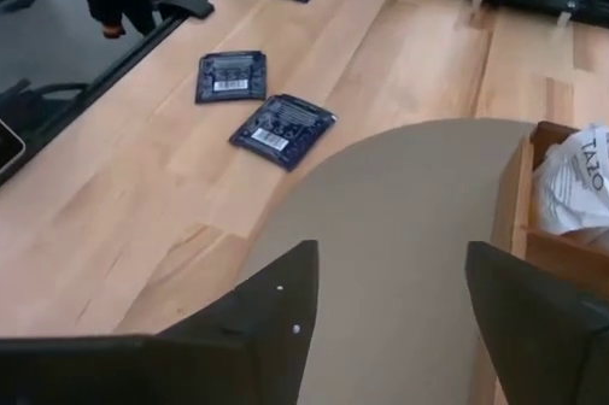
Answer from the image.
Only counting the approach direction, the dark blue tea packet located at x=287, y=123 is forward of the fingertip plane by 25 cm.
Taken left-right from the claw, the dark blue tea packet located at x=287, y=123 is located 8 cm left.
